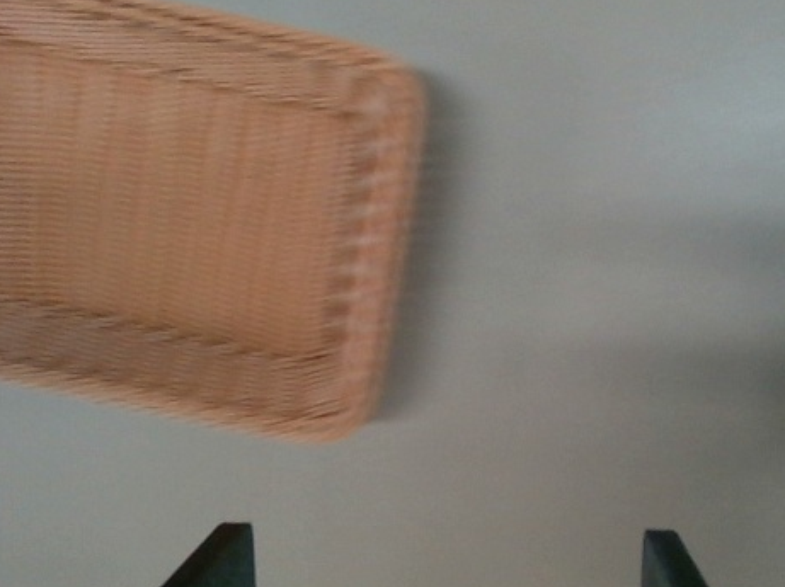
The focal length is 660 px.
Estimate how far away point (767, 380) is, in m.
0.49
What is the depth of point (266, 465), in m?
0.49
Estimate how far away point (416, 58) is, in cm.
43.4
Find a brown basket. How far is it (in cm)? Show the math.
Pixel: (176, 189)
Endpoints: (112, 398), (192, 9)
Size in pixels = √((192 − 112)² + (398 − 9)²) = 397 px
True size ≈ 24.4 cm
Distance = focal length × true size ÷ size in pixels = 660 × 24.4 ÷ 397 = 40.6 cm
